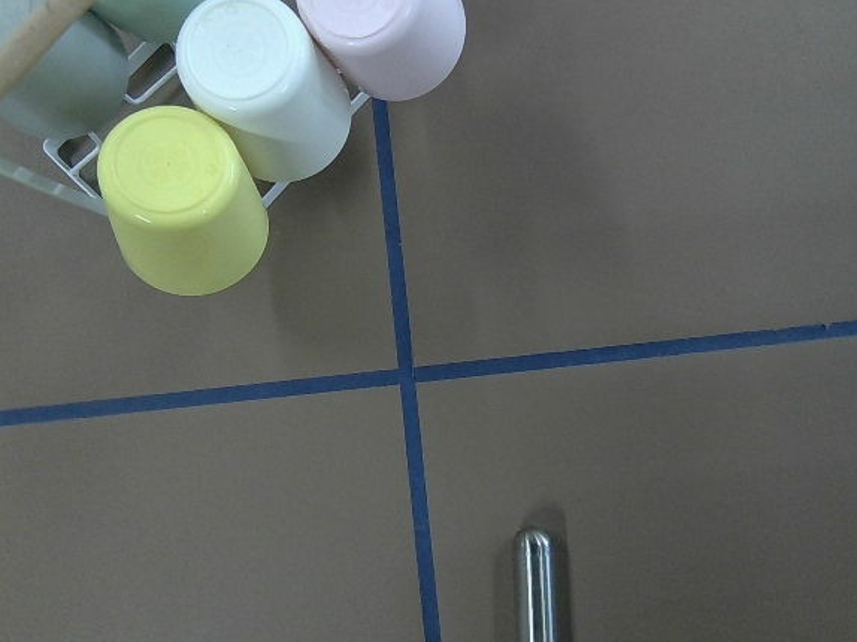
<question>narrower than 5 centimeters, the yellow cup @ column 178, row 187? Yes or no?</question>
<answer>no</answer>
